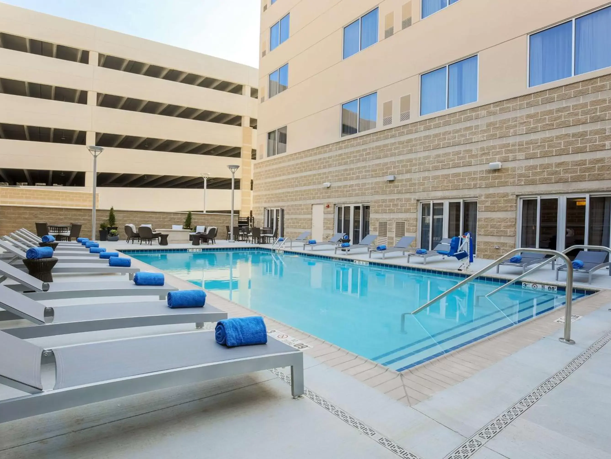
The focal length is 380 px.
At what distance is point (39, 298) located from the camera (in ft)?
13.5

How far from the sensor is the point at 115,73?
2152cm

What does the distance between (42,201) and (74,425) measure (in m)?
20.8

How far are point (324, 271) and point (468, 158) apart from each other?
5.59 metres

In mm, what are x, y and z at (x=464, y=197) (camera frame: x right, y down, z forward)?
(4739, -957, 11714)

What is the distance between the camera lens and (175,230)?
17.8 meters

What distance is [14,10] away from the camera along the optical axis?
18967 mm

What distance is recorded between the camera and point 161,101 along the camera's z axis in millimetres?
22959

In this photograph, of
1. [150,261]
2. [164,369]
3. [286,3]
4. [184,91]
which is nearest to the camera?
[164,369]

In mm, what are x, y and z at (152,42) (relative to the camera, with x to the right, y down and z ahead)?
(-9216, -11234, 22832)

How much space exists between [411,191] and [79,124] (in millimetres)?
18073

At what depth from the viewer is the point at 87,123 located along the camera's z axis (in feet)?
68.0

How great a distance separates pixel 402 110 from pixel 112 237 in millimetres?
13243

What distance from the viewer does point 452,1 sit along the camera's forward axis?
475 inches

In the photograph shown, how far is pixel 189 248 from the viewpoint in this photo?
48.5ft

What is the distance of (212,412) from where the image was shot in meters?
2.32

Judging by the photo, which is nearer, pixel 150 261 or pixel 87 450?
pixel 87 450

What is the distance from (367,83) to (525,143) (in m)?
6.60

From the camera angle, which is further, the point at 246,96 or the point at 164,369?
the point at 246,96

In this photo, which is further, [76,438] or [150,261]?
[150,261]

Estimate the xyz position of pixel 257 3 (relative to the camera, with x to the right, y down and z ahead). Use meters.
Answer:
(-2.84, -13.24, 22.49)

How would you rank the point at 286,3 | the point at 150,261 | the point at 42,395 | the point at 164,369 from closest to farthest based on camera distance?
the point at 42,395
the point at 164,369
the point at 150,261
the point at 286,3

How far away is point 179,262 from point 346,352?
29.5 ft
